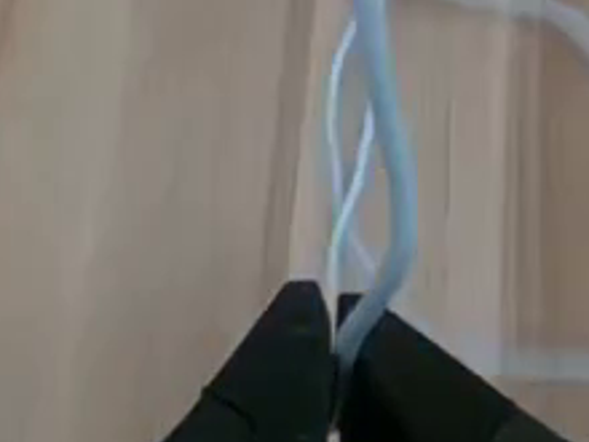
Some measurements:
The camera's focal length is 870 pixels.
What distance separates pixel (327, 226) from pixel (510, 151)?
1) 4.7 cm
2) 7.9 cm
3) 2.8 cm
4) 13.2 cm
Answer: 1
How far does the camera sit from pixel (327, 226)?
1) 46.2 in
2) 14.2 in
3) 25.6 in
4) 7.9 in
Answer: 4
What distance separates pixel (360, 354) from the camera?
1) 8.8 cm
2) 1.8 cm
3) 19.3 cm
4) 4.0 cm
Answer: 1
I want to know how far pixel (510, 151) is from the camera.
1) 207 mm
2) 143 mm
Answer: 1
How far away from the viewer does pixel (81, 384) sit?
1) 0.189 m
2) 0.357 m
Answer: 1
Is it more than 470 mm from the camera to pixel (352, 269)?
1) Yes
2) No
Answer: 2
